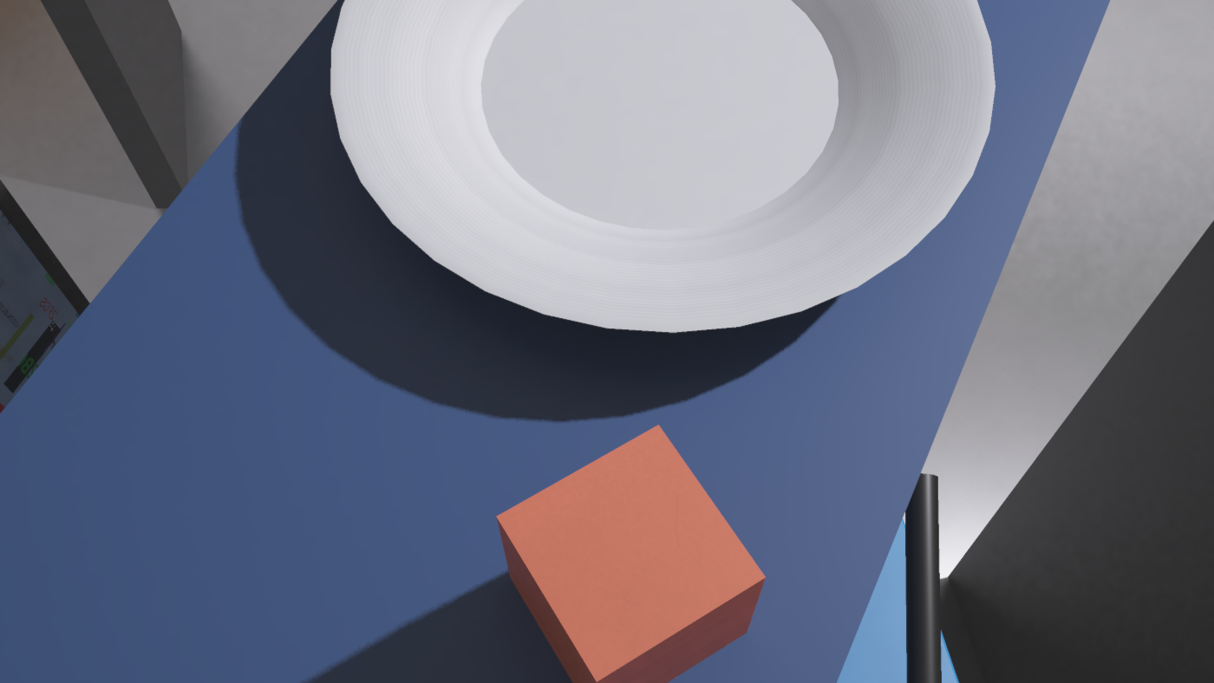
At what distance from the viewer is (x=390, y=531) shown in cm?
25.3

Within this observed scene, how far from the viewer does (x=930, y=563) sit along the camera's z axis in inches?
31.06

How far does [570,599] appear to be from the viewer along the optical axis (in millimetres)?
211

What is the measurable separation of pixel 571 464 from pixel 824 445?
5.4 centimetres

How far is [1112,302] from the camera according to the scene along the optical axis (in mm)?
2085

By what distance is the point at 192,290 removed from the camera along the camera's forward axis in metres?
0.282

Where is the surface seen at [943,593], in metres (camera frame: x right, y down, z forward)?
(0.504, 0.378, 1.839)

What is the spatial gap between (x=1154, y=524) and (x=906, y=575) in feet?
1.800

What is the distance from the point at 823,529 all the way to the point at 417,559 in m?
0.084

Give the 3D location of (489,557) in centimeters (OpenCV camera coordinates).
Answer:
(-2.4, 4.4, 25.0)

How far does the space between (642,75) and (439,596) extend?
13.9 cm

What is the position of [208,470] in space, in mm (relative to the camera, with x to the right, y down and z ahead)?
(-84, 27, 260)

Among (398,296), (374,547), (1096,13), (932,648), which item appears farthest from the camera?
(932,648)

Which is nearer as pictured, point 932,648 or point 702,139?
point 702,139

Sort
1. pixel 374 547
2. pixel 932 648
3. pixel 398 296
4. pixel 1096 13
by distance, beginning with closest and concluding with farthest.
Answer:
pixel 374 547, pixel 398 296, pixel 1096 13, pixel 932 648

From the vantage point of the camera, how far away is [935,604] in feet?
2.567

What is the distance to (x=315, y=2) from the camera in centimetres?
243.2

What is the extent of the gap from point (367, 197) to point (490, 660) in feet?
0.382

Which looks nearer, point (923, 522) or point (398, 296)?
point (398, 296)

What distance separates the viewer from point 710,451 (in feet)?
0.858

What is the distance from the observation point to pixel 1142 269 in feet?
6.947

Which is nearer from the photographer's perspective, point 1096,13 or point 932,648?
point 1096,13

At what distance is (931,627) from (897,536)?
146mm
